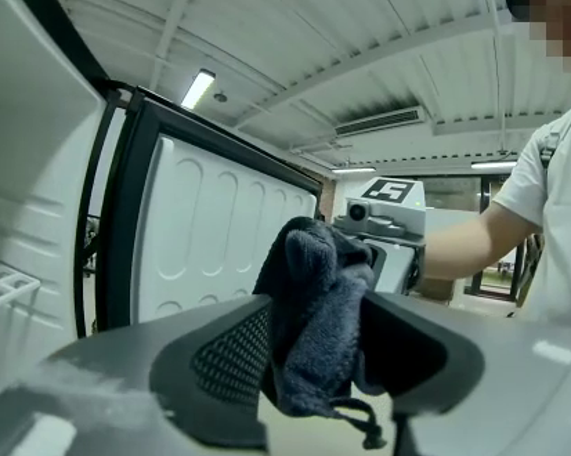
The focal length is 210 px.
Input: Let me know the depth of point (220,154). In metres, please. Reply in plain English.
Output: That's 0.27 meters.
Input: Tell me the distance from the viewpoint to point (216,335). In metres, please. Reply in plain English.
Output: About 0.07 meters from the camera.
Input: Distance from point (372,61) to point (242,36)? In metres, please. Reply in plain English.
Output: That's roughly 1.43 meters.
Input: Which has more distance from the camera: point (242,36) or point (255,89)? Reply in plain English.
Output: Point (255,89).
Input: How far is point (256,89) from where the picture was taken? In metres, please. Reply in plain English.
Output: 2.68 meters, roughly.
Input: Depth estimate for point (237,285), please. In metres, please. Reply in plain English.
Output: 0.35 meters.
Input: Estimate how far from the lens point (372,61) is. In metres, please. Reply in plain English.
Output: That's 1.52 meters.
